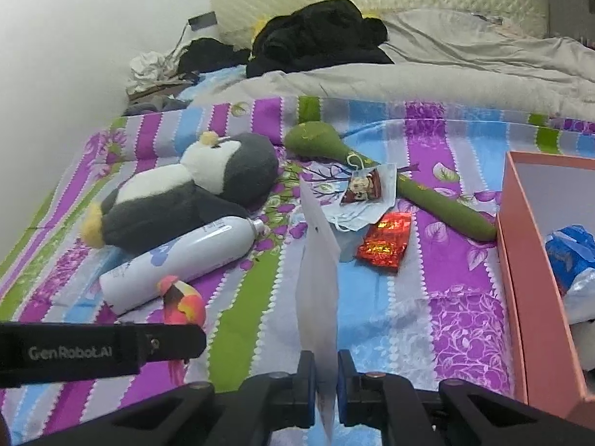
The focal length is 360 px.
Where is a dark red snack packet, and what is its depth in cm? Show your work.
Position in the image: (384, 245)
Opposite edges: (368, 230), (407, 245)
Size in the image = sqrt((407 - 368)^2 + (245 - 230)^2) = 42 px
True size: about 5.3 cm
Distance from the camera = focal length * true size / size in the image = 360 * 5.3 / 42 = 45.4 cm
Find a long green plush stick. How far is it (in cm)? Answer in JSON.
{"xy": [314, 140], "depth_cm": 62.4}
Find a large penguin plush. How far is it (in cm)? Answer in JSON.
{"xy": [219, 177], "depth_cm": 49.3}
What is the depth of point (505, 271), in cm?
35.6
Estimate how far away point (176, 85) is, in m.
1.477
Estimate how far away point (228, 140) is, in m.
0.525
